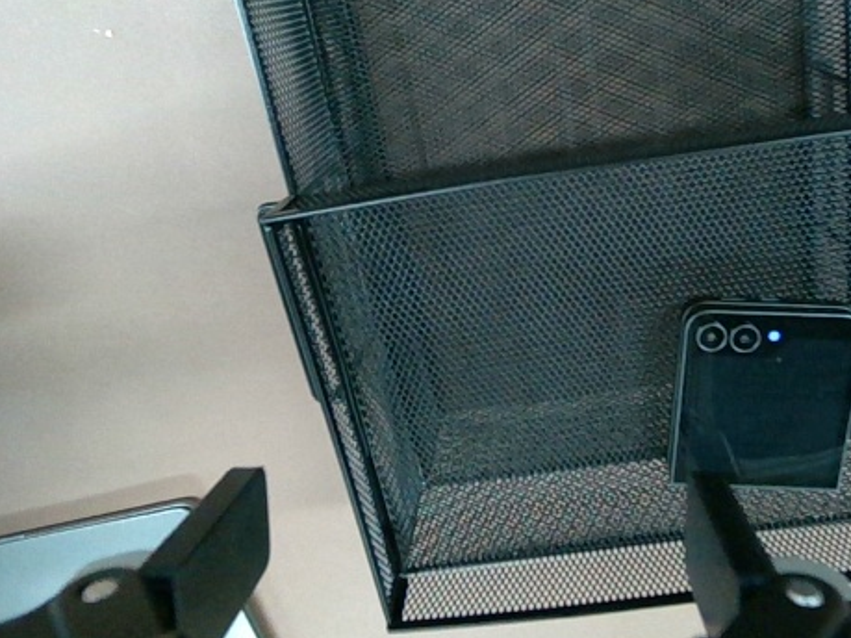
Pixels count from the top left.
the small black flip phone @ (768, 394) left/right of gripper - Right.
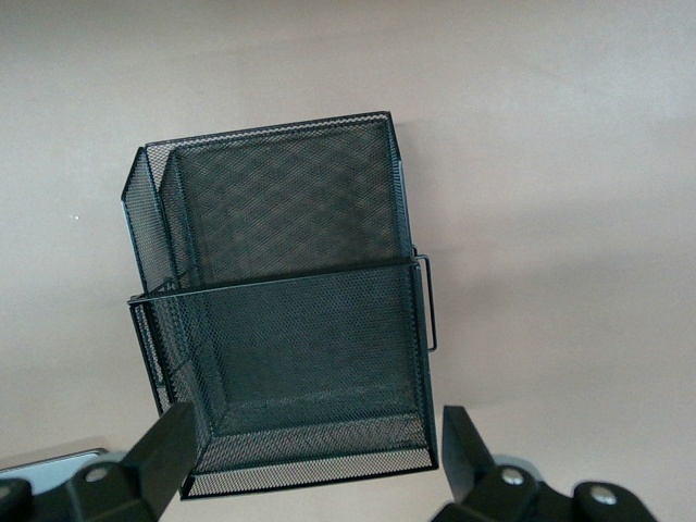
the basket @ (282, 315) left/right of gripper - Left.
